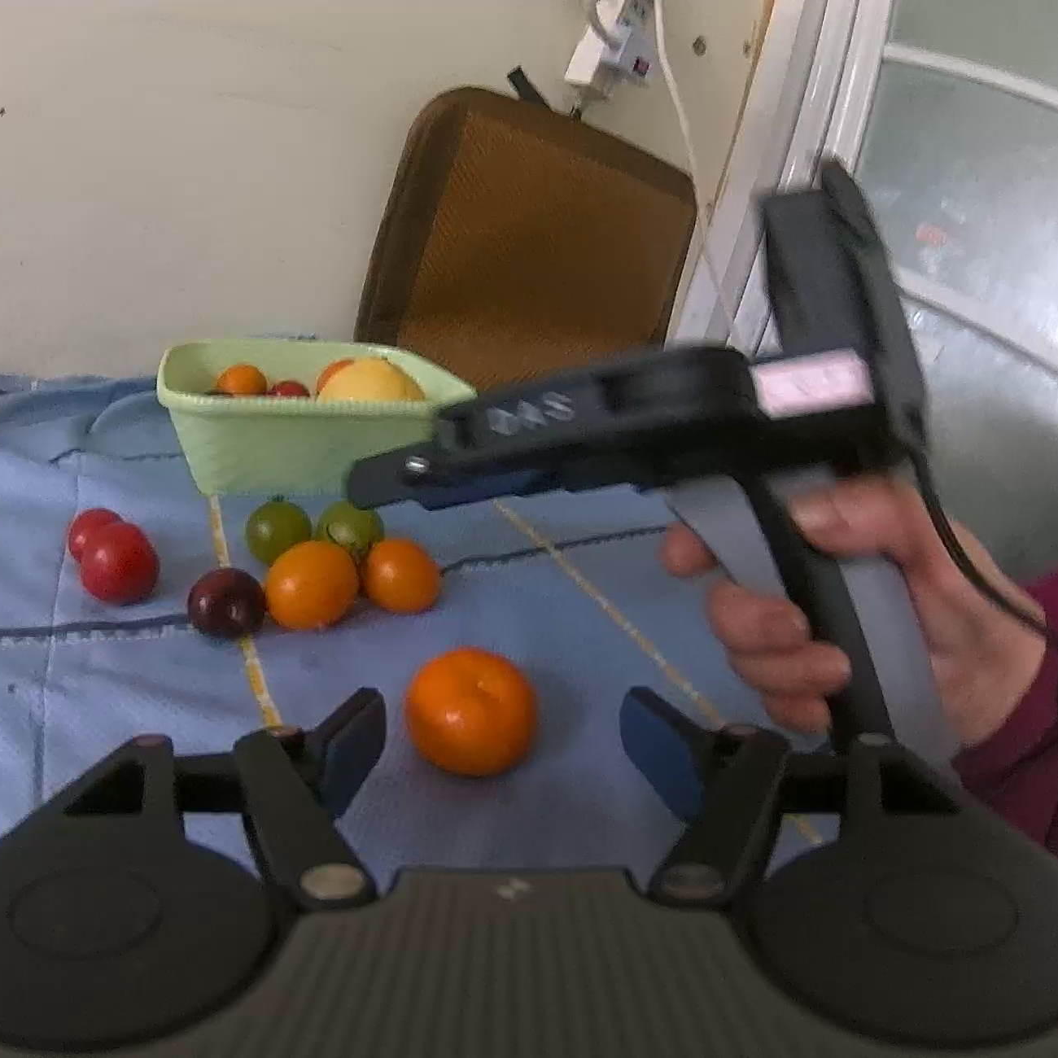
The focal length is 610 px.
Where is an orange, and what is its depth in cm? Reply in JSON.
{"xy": [472, 706], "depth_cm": 16.0}
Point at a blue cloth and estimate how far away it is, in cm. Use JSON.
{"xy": [6, 714], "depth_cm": 12.9}
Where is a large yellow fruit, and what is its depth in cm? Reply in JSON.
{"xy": [368, 380], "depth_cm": 29.9}
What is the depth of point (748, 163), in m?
0.55
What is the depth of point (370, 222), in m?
0.41
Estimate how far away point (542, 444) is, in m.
0.13
